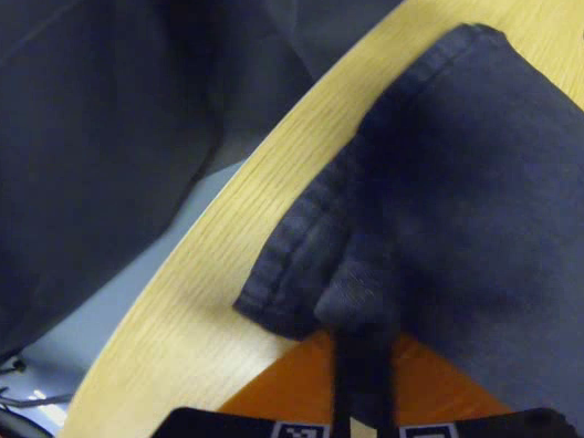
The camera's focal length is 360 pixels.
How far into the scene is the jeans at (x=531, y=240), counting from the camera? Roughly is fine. I'd estimate 5 inches.
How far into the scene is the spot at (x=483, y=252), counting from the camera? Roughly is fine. I'd estimate 5 inches.
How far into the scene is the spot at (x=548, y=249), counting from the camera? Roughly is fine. I'd estimate 5 inches.
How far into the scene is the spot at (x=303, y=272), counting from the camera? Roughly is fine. I'd estimate 5 inches.
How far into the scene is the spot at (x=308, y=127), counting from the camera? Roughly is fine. I'd estimate 6 inches.
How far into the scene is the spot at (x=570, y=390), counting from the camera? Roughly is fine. I'd estimate 4 inches.
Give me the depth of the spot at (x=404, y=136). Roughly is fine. Around 6 inches.
